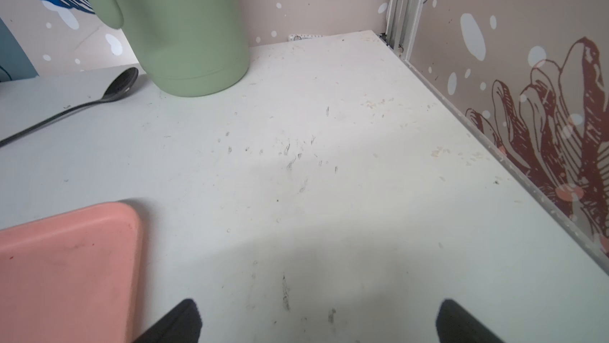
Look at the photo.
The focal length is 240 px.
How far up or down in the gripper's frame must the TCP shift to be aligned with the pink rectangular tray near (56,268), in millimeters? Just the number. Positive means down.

48

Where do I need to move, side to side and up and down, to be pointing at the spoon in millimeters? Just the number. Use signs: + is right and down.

[-255, -44]

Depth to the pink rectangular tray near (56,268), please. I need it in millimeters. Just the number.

176

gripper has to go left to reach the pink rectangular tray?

Yes.

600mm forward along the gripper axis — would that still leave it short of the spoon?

No.

